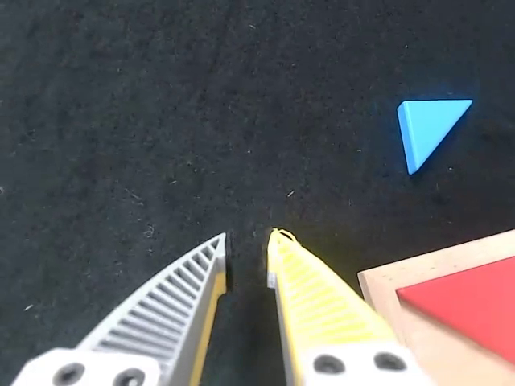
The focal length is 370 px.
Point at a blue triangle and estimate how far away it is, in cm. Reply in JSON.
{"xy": [426, 129], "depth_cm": 16.4}
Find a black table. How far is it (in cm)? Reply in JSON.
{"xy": [121, 96], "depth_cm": 17.4}
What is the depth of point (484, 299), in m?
0.15
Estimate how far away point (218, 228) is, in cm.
15.8
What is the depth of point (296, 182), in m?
0.17
